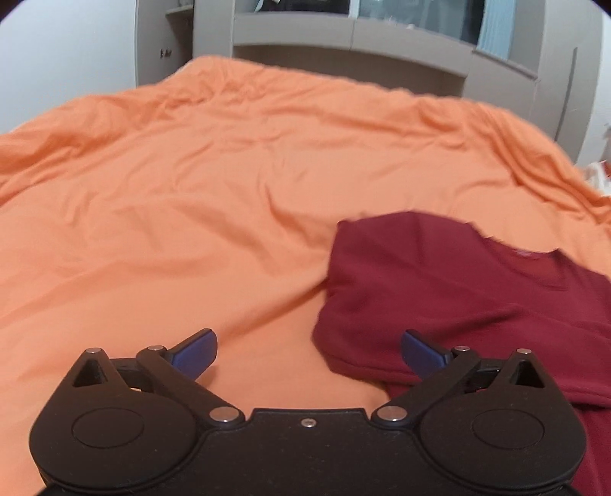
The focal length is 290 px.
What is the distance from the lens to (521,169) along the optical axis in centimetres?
58.2

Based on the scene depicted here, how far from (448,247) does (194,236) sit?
11.22 inches

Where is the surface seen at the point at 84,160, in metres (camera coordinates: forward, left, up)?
(0.398, 0.440, 0.203)

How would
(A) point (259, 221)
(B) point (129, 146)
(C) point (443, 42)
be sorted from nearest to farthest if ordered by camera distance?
(A) point (259, 221)
(B) point (129, 146)
(C) point (443, 42)

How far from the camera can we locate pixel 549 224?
420 mm

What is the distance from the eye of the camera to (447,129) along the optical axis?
630mm

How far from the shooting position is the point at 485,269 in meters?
0.28

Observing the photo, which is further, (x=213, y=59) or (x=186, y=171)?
(x=213, y=59)

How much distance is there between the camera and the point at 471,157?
1.945 feet

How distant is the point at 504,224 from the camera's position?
1.282 feet

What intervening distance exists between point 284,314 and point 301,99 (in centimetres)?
73.6

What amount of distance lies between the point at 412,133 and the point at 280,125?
0.33 metres

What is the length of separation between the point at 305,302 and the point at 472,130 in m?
0.70

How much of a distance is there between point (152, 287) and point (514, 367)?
26.0 centimetres

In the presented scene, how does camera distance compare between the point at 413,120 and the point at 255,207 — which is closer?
the point at 255,207

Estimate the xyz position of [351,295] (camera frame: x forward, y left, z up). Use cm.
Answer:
(23.4, -3.4, -2.6)

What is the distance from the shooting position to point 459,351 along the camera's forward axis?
94 millimetres

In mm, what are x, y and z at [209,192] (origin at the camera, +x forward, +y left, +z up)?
(354, 133, 95)

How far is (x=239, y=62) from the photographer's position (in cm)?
88.2

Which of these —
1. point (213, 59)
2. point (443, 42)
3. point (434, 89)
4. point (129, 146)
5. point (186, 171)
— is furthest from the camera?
point (434, 89)

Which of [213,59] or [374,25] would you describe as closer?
[213,59]

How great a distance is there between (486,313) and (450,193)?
28.0 cm

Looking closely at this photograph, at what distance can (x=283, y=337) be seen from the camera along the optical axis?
21.9cm
